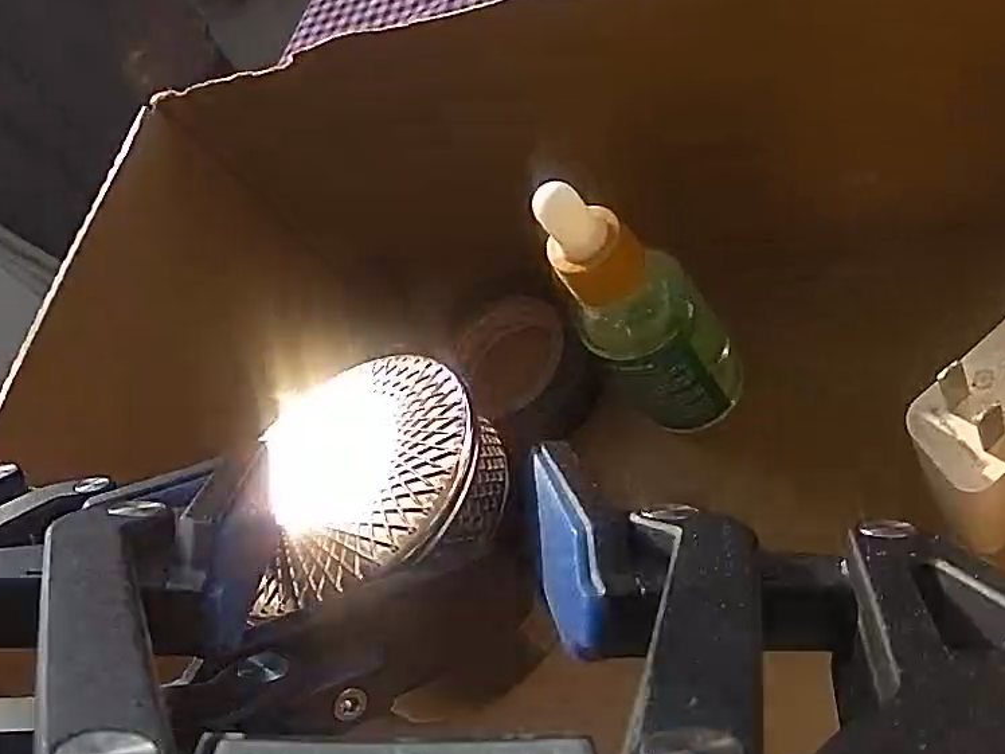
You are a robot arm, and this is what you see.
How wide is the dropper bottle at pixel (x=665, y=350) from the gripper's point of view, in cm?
The dropper bottle at pixel (x=665, y=350): about 3.0 cm.
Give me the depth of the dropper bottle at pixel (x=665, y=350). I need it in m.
The camera is 0.243 m from the dropper bottle at pixel (x=665, y=350).
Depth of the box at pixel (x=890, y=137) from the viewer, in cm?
23.6 cm or so.
